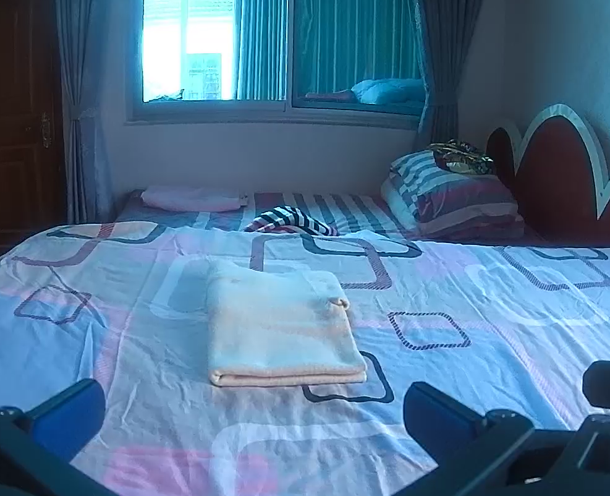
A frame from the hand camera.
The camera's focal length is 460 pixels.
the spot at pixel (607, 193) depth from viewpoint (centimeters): 146.4
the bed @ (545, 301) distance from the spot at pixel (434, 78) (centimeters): 181.7
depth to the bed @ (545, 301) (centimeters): 76.3
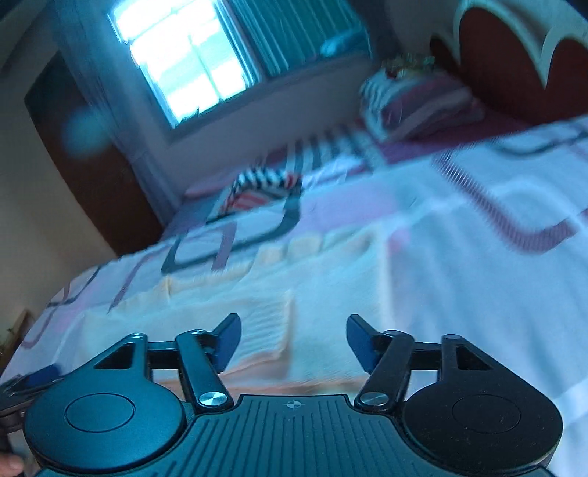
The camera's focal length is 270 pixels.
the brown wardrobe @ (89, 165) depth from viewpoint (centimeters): 173.0
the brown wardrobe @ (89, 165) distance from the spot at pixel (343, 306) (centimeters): 245.7
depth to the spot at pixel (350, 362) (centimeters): 17.6
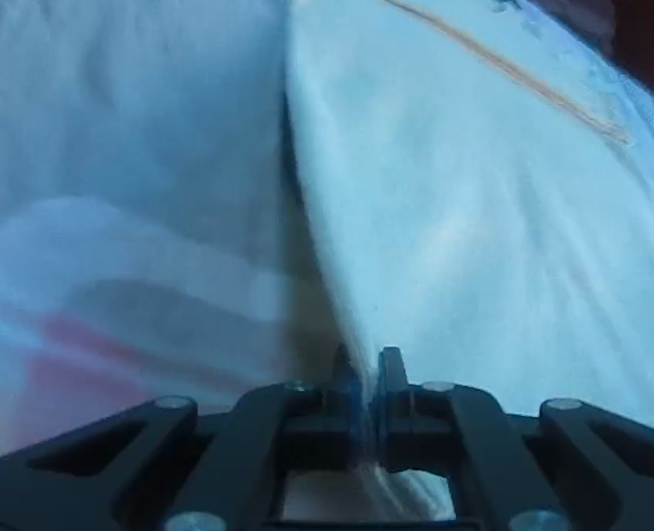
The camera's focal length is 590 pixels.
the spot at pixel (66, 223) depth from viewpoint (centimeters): 16.1
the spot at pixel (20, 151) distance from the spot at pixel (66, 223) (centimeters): 3.0
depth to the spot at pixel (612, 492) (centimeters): 6.7
